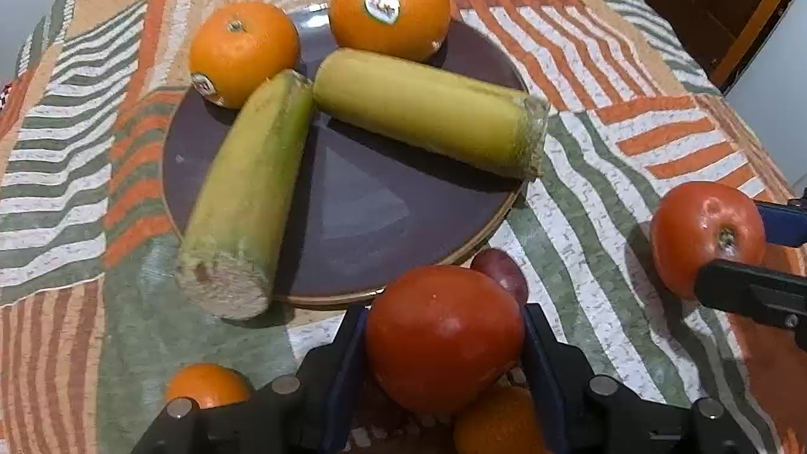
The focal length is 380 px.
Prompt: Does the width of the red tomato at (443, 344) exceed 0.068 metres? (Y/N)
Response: N

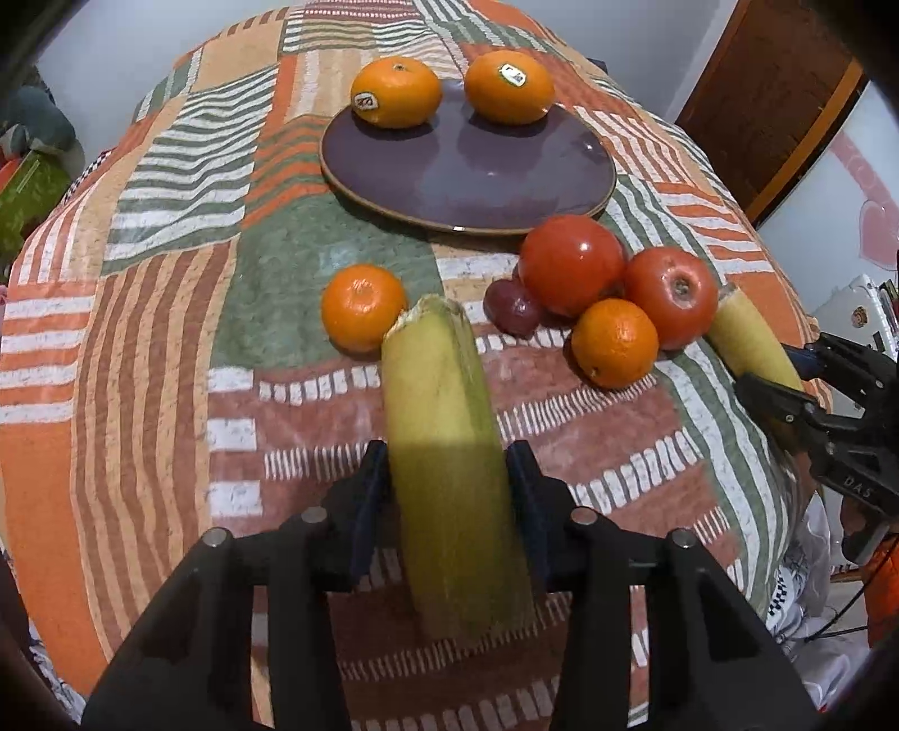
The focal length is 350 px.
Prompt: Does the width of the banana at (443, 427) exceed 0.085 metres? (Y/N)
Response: N

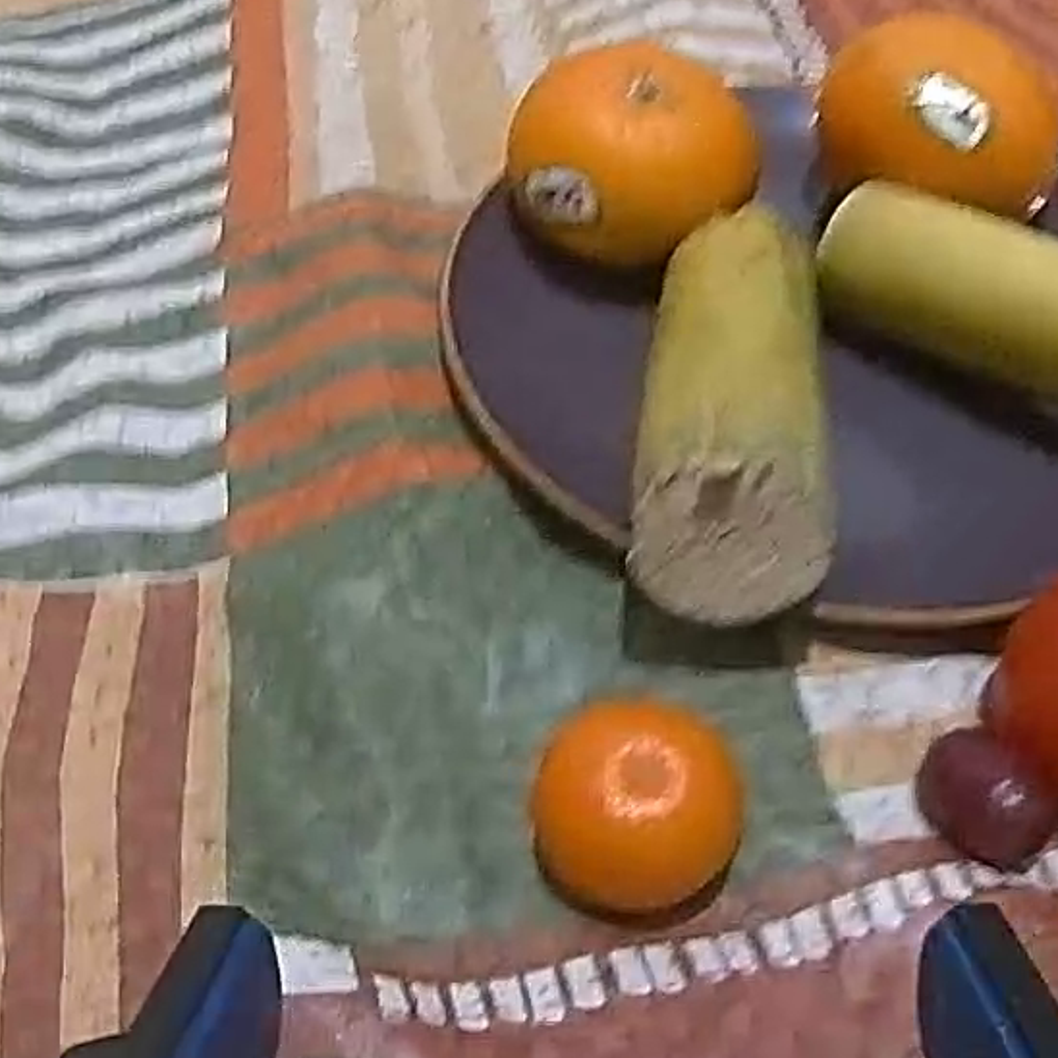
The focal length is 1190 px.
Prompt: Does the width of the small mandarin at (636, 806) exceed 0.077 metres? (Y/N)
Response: N

